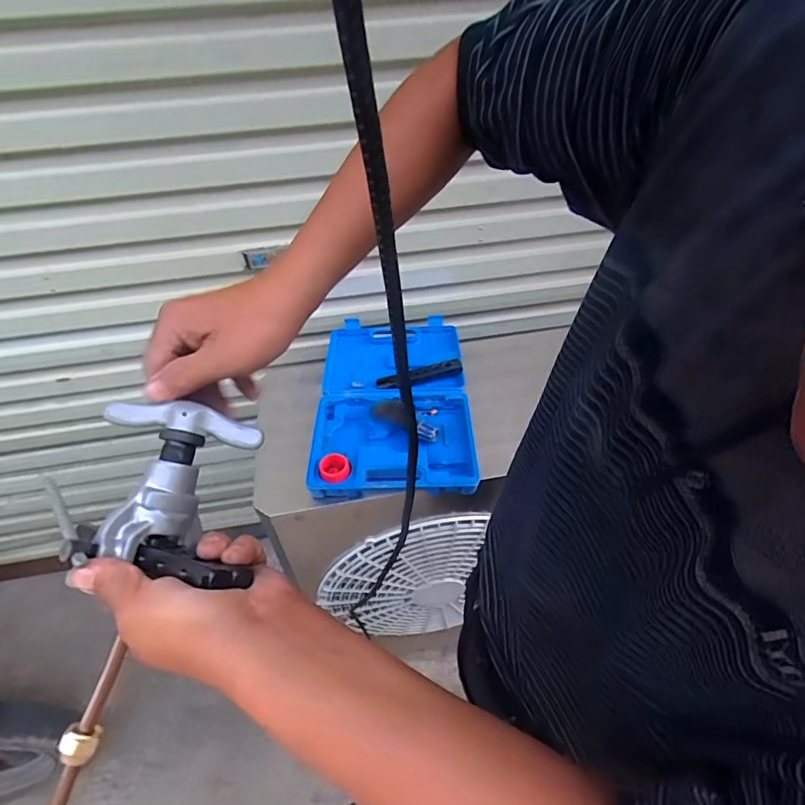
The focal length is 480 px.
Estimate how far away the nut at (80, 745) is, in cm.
30.5
